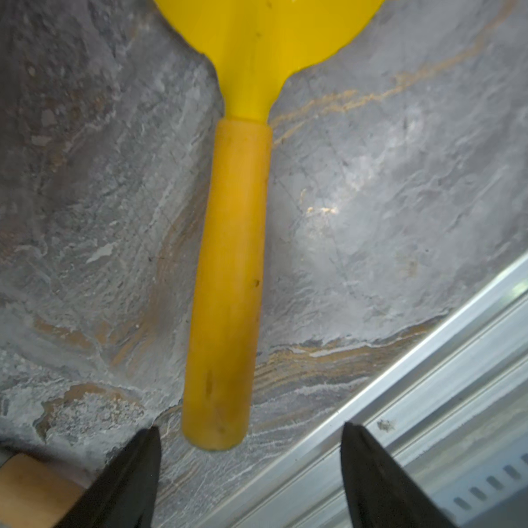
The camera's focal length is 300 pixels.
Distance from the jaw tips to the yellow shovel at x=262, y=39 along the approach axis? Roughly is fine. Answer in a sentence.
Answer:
The along-axis distance from the fingertips to the yellow shovel at x=262, y=39 works out to 3 centimetres.
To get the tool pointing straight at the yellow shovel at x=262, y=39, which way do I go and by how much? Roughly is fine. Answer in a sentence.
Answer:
The in-plane displacement between the gripper axis and the yellow shovel at x=262, y=39 amounts to 0 centimetres right and 10 centimetres up.
